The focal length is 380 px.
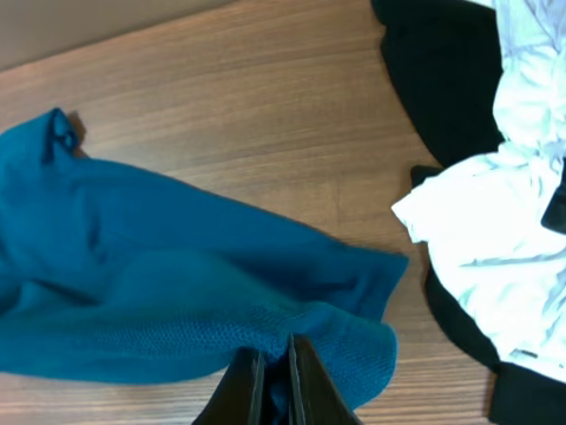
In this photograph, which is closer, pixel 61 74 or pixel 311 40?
pixel 311 40

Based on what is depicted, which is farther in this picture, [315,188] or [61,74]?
[61,74]

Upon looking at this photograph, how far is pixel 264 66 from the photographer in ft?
1.715

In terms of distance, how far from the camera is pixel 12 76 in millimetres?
616

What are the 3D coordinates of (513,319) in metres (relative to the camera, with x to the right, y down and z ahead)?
(0.239, 0.111, 0.394)

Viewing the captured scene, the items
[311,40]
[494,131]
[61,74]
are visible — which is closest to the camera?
[494,131]

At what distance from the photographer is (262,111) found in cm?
51.3

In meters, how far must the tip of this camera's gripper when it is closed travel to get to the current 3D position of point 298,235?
0.381

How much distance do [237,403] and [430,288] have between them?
41.5 centimetres

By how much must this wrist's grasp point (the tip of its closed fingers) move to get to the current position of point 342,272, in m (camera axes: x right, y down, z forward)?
(0.070, 0.035, 0.354)

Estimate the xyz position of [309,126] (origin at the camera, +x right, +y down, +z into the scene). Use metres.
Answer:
(0.034, -0.111, 0.496)

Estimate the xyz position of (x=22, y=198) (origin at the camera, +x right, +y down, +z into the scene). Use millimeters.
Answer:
(-387, -20, 565)

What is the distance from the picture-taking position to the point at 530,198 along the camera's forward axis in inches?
15.43

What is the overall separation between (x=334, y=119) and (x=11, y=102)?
1.708ft

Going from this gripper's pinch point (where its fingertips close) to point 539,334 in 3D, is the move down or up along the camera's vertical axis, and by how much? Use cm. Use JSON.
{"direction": "down", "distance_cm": 8.9}

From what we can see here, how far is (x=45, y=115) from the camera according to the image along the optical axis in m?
0.560

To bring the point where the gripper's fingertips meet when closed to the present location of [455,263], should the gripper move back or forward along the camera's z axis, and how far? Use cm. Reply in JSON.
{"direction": "forward", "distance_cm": 32.4}

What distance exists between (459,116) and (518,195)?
0.370ft

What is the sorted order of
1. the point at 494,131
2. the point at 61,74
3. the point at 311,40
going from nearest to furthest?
1. the point at 494,131
2. the point at 311,40
3. the point at 61,74

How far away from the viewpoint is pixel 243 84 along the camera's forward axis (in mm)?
525

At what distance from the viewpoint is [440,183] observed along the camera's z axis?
1.397ft

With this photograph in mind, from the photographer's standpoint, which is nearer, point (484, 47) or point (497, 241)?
point (497, 241)

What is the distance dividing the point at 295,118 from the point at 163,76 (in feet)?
0.695

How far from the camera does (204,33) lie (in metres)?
0.551

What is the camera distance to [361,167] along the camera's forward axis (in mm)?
474

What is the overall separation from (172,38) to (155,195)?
0.236m

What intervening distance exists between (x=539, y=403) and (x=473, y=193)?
0.746 feet
